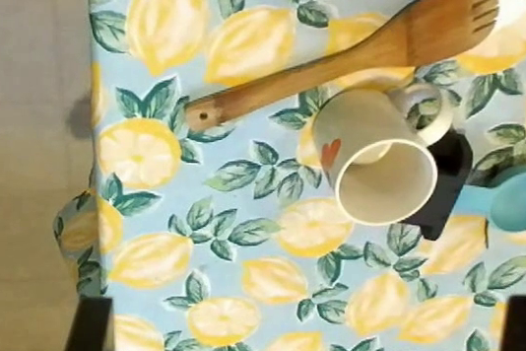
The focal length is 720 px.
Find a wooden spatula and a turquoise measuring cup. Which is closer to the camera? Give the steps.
Wooden spatula: pixel (367, 54), depth ≈ 60.7 cm
Turquoise measuring cup: pixel (524, 200), depth ≈ 70.3 cm
Compare the depths: 60.7 < 70.3
Answer: wooden spatula
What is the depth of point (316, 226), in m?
0.727
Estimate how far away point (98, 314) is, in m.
0.146
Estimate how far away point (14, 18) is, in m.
1.363
